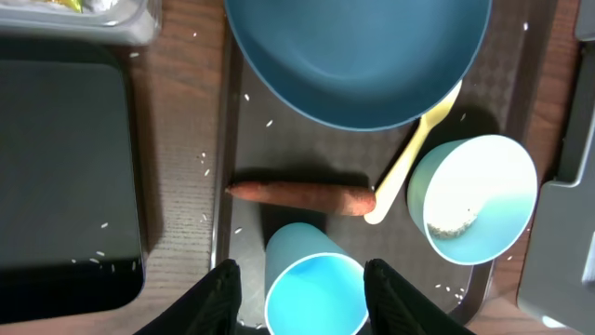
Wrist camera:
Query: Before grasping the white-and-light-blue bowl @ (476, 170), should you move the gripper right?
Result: Yes.
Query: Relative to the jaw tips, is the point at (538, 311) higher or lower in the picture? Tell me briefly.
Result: The point at (538, 311) is lower in the picture.
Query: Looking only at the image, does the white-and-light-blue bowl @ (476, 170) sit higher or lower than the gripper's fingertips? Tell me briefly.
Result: The white-and-light-blue bowl @ (476, 170) is higher in the image.
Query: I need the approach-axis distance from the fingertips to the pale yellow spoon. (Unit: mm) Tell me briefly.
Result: 177 mm from the fingertips.
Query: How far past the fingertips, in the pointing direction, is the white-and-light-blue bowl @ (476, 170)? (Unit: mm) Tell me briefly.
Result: Approx. 200 mm.
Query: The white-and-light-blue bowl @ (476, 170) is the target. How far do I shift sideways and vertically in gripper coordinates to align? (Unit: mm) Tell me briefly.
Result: You'd move 178 mm to the right and 64 mm down.
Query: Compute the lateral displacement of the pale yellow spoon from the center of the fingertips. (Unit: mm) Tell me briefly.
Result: Close to 83 mm to the right.
